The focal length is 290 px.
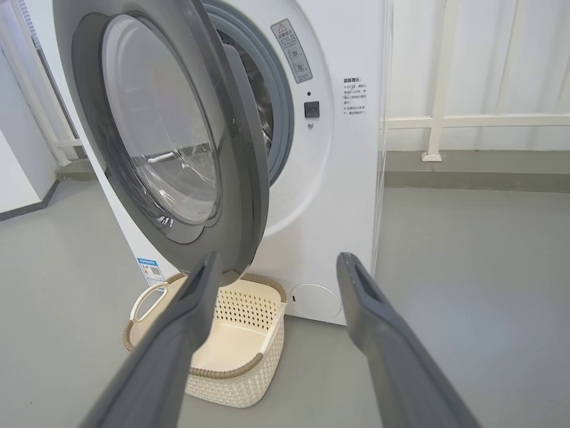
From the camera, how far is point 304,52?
369 millimetres

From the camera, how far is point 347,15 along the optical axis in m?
0.328

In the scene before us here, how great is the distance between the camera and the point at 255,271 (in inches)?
22.77

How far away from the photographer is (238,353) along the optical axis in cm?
57.4

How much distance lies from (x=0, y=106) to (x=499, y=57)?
202.9 cm

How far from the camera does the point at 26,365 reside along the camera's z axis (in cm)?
58.4

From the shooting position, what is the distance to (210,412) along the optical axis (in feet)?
1.551

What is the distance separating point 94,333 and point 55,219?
2.848ft

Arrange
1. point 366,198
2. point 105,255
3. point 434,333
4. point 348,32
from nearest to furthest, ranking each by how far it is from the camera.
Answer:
1. point 348,32
2. point 366,198
3. point 434,333
4. point 105,255

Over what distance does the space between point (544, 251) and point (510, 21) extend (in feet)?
2.254

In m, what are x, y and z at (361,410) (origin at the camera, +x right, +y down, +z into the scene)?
(0.120, 0.309, 0.459)

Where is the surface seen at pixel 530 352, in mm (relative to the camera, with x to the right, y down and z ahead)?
(428, 242, 514)

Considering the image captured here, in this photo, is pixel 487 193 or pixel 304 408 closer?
pixel 304 408

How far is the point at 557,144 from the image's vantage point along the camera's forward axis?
1073 millimetres

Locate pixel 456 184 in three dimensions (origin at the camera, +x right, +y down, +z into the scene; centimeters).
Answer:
(61.3, -10.5, 106.9)

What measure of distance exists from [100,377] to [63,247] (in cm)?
66.7

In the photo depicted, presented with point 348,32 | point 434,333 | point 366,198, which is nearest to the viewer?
point 348,32

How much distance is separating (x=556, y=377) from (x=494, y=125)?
2.746 ft

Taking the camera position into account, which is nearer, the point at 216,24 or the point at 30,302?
the point at 216,24

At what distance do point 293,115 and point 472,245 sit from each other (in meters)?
0.652

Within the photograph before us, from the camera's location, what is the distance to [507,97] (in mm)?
988

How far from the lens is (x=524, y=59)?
0.924 metres

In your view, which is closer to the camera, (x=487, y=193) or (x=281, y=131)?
(x=281, y=131)
